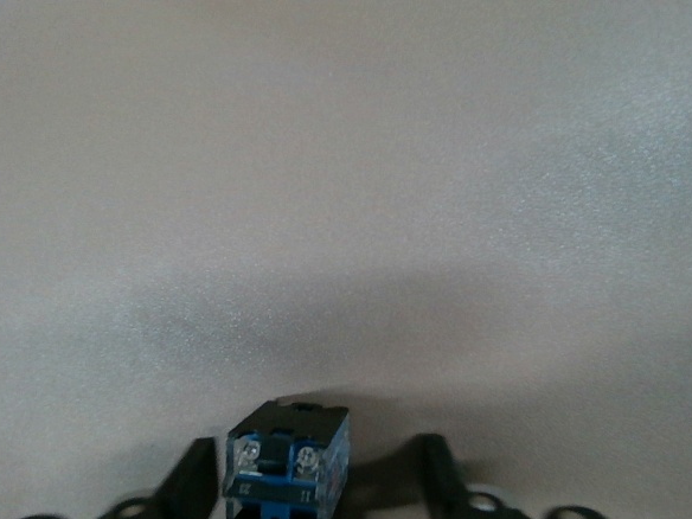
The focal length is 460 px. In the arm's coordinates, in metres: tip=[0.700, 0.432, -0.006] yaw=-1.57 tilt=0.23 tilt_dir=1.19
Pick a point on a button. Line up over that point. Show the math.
Button: at (286, 474)
Where the gripper would land: (319, 453)
Gap right in the picture ≈ 0.002 m
Gap up in the picture ≈ 0.009 m, ignoring height (the point only appears below the landing spot because of the viewpoint)
Picture right, in the arm's axes = (cos(yaw), sin(yaw)) = (cos(-1.57), sin(-1.57)) = (0.001, -1.000)
Picture up, in the arm's axes = (-sin(yaw), cos(yaw)) = (1.000, 0.001)
Move = gap right * picture right + gap up * picture up = 0.002 * (0.001, -1.000) + 0.009 * (1.000, 0.001) = (0.009, -0.002) m
Target = tip + move = (0.700, 0.432) + (0.009, -0.002) = (0.709, 0.430) m
Distance to move = sqrt(0.009^2 + (-0.002)^2) = 0.009 m
Lined up before the move (within 0.02 m)? 0.009 < 0.02, so yes
